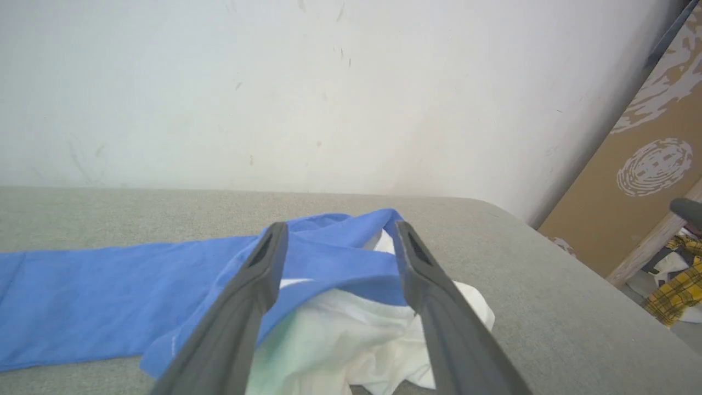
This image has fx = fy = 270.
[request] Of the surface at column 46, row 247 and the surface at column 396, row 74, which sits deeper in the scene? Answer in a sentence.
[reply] Between the surface at column 46, row 247 and the surface at column 396, row 74, the more distant from the lens is the surface at column 396, row 74.
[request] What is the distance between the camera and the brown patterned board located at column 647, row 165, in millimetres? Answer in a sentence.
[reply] Looking through the camera, the brown patterned board located at column 647, row 165 is about 731 mm away.
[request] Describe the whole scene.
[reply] Two dark gripper fingers reach over a grey surface where blue and white fabric lies, partly crumpled. A plain pale wall stands behind it. On the right, past the edge of the surface, there is a brown panel with white designs and some more cloth.
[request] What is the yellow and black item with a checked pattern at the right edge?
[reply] A piece of plaid cloth
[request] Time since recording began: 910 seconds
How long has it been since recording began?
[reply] It has been 910 seconds since recording began.
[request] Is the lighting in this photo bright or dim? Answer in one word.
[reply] Bright
